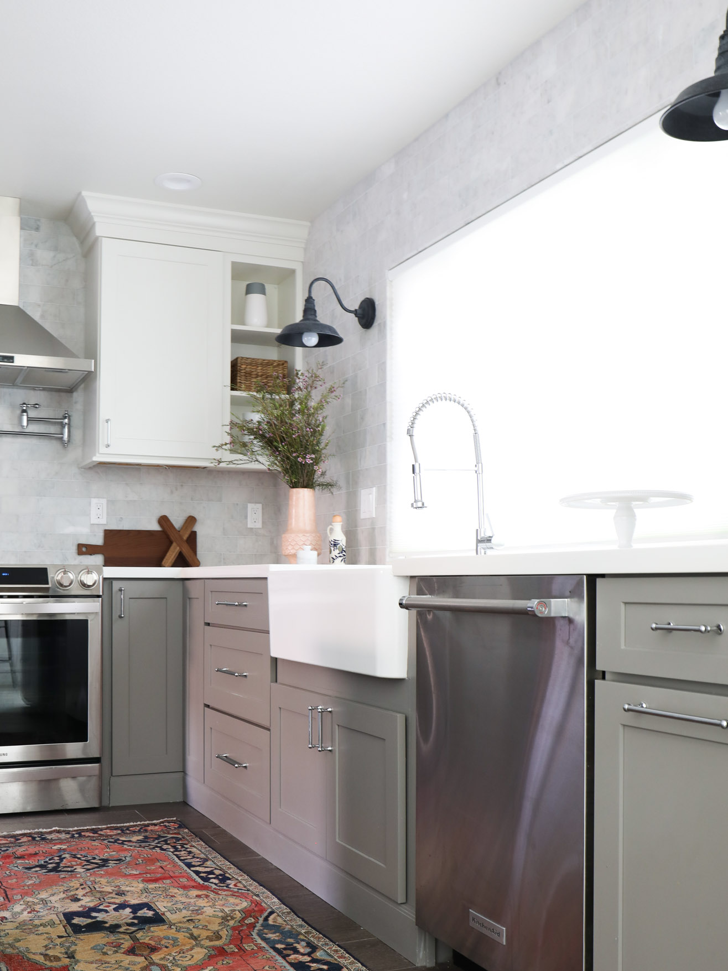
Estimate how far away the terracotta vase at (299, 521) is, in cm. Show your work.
Opposite edges: (298, 488), (295, 560)
Actual size ≈ 28.5 cm
Size in the image = √((298 − 295)² + (560 − 488)²) = 72 px
Focal length ≈ 970 px
Distance = focal length × actual size ÷ size in the image = 970 × 28.5 ÷ 72 = 384.0 cm
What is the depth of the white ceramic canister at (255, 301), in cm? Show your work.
Opposite edges: (255, 281), (255, 325)
Actual size ≈ 19.5 cm
Size in the image = 325 − 281 = 44 px
Distance = focal length × actual size ÷ size in the image = 970 × 19.5 ÷ 44 = 429.9 cm
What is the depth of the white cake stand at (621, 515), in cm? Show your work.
Opposite edges: (560, 504), (692, 499)
Actual size ≈ 26.9 cm
Size in the image = √((692 − 560)² + (504 − 499)²) = 132 px
Distance = focal length × actual size ÷ size in the image = 970 × 26.9 ÷ 132 = 197.7 cm
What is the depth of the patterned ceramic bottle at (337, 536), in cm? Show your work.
Opposite edges: (335, 514), (338, 563)
Actual size ≈ 18.0 cm
Size in the image = √((338 − 335)² + (563 − 514)²) = 49 px
Distance = focal length × actual size ÷ size in the image = 970 × 18.0 ÷ 49 = 356.3 cm
